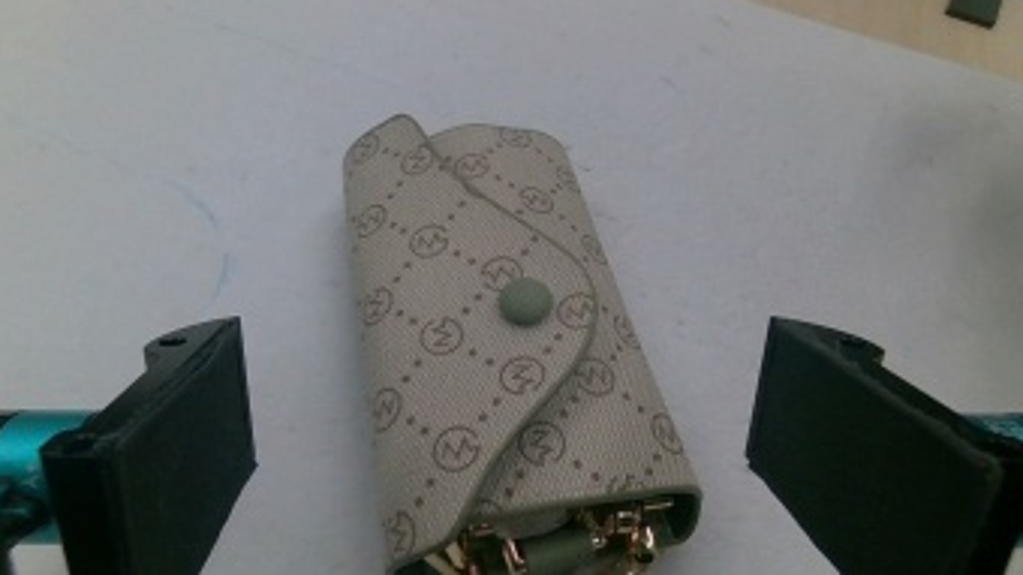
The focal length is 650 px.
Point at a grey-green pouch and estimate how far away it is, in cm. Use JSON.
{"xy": [537, 477], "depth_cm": 11.0}
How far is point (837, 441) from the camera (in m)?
0.08
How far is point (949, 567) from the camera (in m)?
0.07
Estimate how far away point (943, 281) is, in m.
0.19
